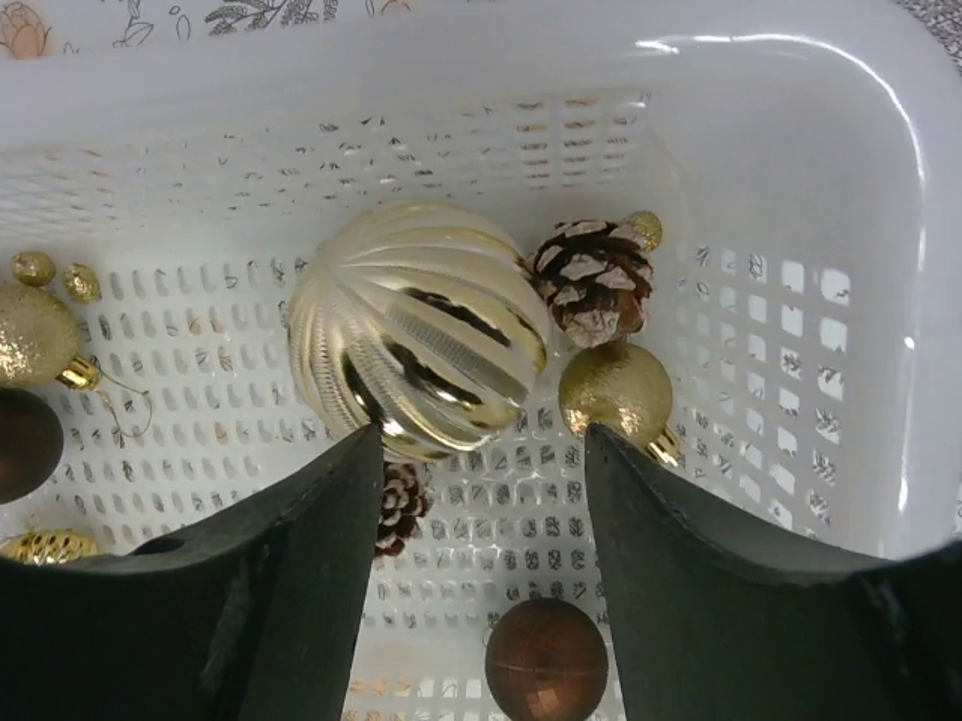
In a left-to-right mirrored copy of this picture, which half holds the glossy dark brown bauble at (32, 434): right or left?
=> Right.
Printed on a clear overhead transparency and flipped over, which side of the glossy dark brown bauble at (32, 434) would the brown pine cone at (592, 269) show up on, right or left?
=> Left.
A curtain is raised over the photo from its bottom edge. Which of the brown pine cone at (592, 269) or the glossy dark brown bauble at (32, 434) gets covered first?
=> The glossy dark brown bauble.
